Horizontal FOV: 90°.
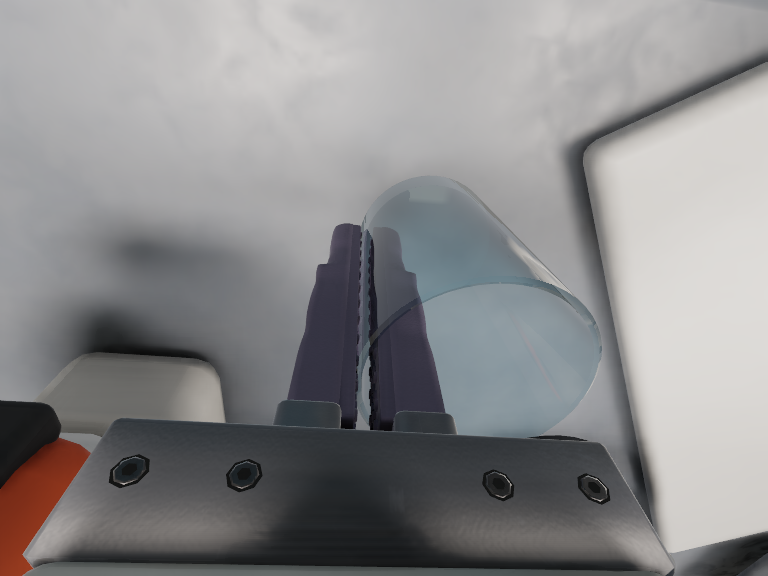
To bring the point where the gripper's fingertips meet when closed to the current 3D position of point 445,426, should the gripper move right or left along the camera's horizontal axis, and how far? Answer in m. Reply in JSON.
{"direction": "right", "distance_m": 0.020}

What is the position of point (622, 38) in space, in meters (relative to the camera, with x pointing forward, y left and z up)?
(0.182, -0.113, 0.118)

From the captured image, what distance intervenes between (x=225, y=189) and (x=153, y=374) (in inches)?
5.03

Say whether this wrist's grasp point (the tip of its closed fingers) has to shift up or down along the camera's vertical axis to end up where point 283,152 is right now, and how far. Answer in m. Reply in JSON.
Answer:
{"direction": "up", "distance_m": 0.052}

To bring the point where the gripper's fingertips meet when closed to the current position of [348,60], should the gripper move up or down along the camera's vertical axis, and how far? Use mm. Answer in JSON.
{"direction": "up", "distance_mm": 88}

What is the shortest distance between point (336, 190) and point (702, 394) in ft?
0.98

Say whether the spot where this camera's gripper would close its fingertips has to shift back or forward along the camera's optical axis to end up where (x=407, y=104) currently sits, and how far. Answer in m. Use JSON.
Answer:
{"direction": "forward", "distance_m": 0.026}

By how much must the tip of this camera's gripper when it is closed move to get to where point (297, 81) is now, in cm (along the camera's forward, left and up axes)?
(1.9, 3.4, 8.0)

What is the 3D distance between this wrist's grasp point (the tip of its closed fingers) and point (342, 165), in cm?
6.4

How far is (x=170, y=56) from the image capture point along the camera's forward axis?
0.18 m

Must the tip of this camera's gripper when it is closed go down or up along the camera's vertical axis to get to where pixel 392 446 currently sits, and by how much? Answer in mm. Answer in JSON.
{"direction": "down", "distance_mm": 44}

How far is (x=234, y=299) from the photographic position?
251 millimetres

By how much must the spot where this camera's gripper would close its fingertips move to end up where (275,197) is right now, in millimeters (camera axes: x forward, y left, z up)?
(49, 53, 31)

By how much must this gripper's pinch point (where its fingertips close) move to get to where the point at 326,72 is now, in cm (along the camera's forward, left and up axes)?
(1.7, 1.9, 8.4)

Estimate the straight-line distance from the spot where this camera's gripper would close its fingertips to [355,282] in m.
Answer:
0.05

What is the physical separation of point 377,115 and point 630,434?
34.6 cm

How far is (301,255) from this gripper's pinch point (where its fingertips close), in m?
0.08

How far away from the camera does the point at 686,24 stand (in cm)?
18.0

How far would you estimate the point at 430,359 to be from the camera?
95 millimetres

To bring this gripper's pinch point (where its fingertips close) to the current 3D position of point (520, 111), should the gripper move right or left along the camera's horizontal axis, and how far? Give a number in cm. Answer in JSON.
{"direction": "right", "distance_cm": 7.8}
